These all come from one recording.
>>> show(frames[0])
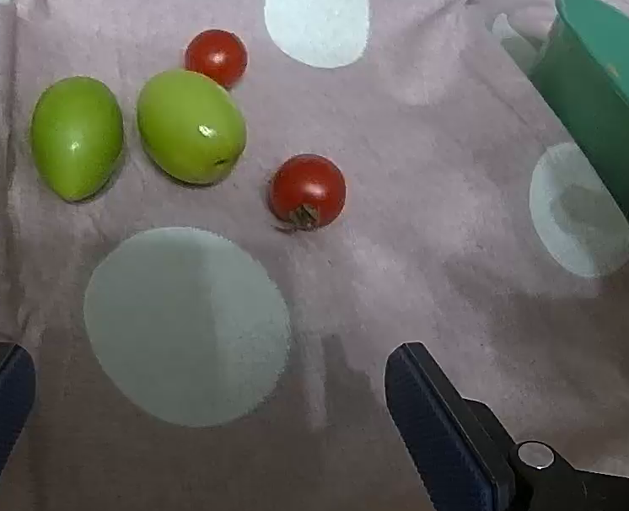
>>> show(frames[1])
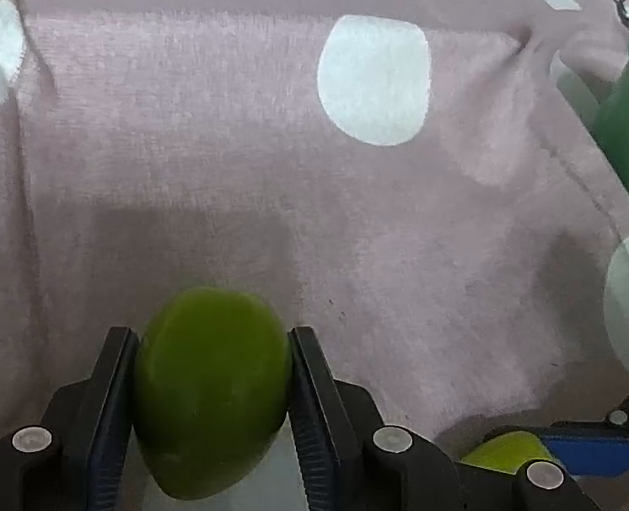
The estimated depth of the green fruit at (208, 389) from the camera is 9 centimetres.
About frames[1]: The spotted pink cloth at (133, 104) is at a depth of 19 centimetres.
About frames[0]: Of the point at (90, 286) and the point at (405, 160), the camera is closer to the point at (90, 286).
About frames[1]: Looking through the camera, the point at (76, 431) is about 8 centimetres away.
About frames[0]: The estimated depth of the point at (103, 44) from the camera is 21 centimetres.
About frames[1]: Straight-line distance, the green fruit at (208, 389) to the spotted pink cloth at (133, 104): 13 centimetres.
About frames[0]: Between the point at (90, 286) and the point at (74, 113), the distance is 6 centimetres.
